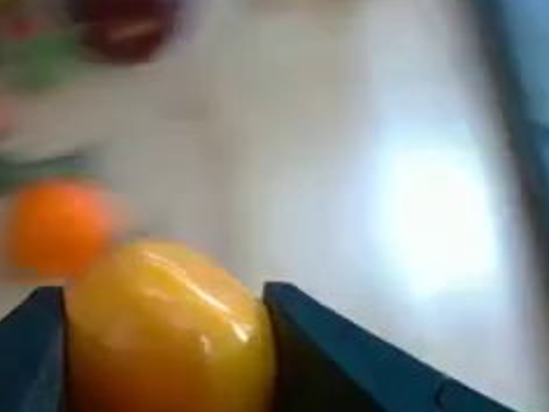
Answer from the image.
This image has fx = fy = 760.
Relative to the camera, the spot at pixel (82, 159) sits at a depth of 34.8 cm.
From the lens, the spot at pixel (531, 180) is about 55.4 cm away.
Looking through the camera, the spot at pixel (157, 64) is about 40.3 cm away.
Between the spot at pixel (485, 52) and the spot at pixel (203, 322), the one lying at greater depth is the spot at pixel (485, 52).
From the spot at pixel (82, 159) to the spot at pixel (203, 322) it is 27.0 cm.
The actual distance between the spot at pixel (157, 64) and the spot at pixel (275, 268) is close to 12.5 cm.
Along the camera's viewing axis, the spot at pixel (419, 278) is 44.9 cm out.
